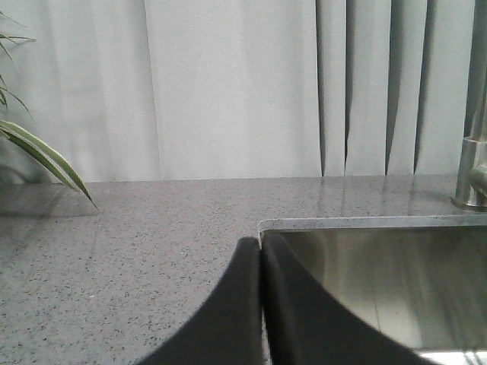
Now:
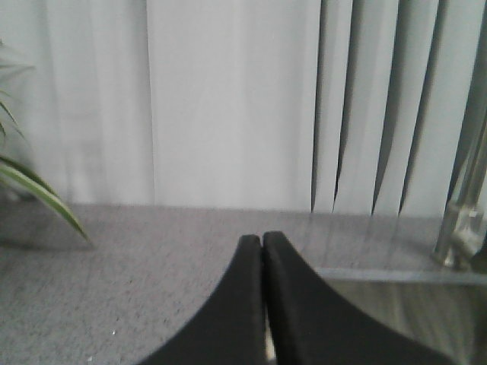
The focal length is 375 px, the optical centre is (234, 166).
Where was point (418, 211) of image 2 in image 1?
[434, 167]
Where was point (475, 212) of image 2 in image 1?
out of view
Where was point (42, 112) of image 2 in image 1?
[44, 89]
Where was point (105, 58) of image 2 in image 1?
[103, 27]
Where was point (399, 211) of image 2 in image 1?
[413, 169]
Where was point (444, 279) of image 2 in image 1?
[468, 221]
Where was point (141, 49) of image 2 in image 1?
[139, 14]
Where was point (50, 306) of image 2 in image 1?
[52, 258]
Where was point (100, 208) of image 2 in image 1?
[105, 184]
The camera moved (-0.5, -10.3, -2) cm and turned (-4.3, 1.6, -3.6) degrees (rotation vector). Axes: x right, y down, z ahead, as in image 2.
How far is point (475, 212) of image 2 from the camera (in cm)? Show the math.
In image 1: out of view, so can't triangulate
Depth ≈ 47.7 cm
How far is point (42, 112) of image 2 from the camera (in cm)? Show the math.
In image 1: (44, 89)
Lens distortion: small
Without the rotation = (44, 89) rotated by (4.3, -1.6, 3.6) degrees = (33, 45)
Parallax in y = 45 − 112 = -67 px
Pixels from centre = 45 − 166 = -121 px
Depth = (focal length × move down − pixels from centre × move ahead) ÷ parallax = (375 × (-10.3) − (-121) × (-2)) ÷ (-67) = (-3862.5 − 242) ÷ (-67) = -4104.5 ÷ (-67) = 61.3 cm
